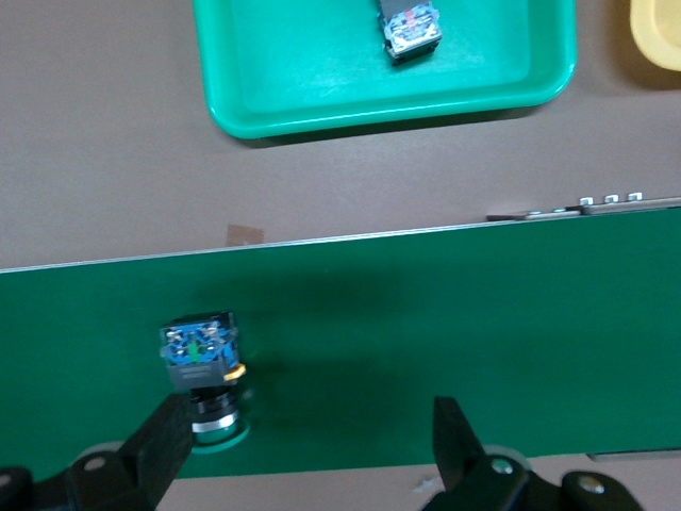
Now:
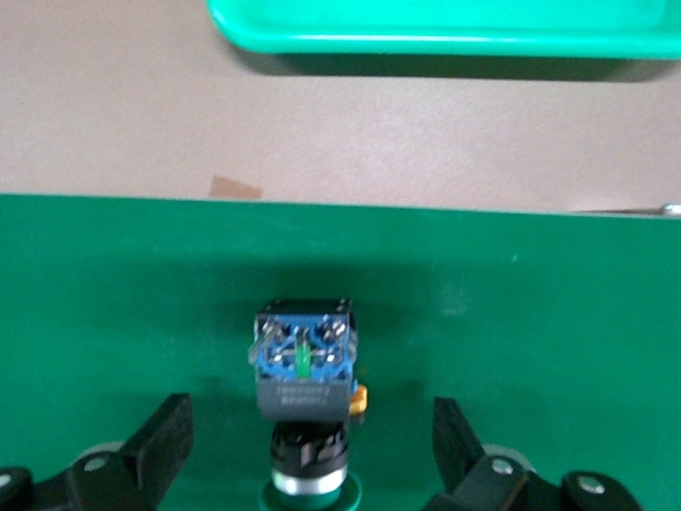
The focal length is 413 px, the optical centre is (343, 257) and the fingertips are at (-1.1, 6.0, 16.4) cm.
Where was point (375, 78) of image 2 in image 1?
[334, 140]
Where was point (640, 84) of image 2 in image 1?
[522, 119]
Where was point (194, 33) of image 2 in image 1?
[200, 126]
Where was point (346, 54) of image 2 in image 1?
[310, 131]
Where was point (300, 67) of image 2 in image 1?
[280, 140]
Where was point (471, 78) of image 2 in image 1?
[403, 130]
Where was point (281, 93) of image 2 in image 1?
[269, 160]
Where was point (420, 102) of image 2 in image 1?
[368, 153]
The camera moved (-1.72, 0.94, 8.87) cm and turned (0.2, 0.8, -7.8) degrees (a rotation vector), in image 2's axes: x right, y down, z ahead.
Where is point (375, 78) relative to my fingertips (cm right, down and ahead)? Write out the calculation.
Same point in image 1: (334, 140)
Lens distortion: small
Corrected for the turn = (334, 140) rotated by (-0.2, -0.8, 7.8) degrees = (344, 141)
Shift in y = 141 − 78 = 63 px
Pixels from centre = 141 − 257 = -116 px
Depth = (focal length × move down − pixels from centre × move ahead) / shift = (413 × 0.94 − (-116) × 8.87) / 63 = (388.22 − (-1028.92)) / 63 = 1417.14 / 63 = 22.5 cm
Right of the camera = (x − centre x) × depth / focal length = (375 − 343) × 22.5 / 413 = 1.7 cm
Down from the camera = (y − centre y) × depth / focal length = (78 − 257) × 22.5 / 413 = -9.8 cm
From the fingertips = (right, down, depth) − fingertips = (1.7, -9.8, 22.5) − (-1.1, 6.0, 16.4) = (2.8, -15.8, 6.1) cm
Would closing now pinch that exact spot? no
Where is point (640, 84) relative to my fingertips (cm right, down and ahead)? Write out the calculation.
Same point in image 1: (522, 119)
Lens distortion: small
Corrected for the turn = (522, 119) rotated by (-0.2, -0.8, 7.8) degrees = (532, 146)
Shift in x = 532 − 640 = -108 px
Pixels from centre = 532 − 343 = 189 px
Depth = (focal length × move right − pixels from centre × move ahead) / shift = (413 × (-1.72) − 189 × 8.87) / (-108) = (-710.36 − 1676.43) / (-108) = -2386.79 / (-108) = 22.1 cm
Right of the camera ≈ 16.1 cm
Down from the camera ≈ -9.4 cm
From the fingertips = (right, down, depth) − fingertips = (16.1, -9.4, 22.1) − (-1.1, 6.0, 16.4) = (17.2, -15.4, 5.7) cm
Would closing now pinch that exact spot? no
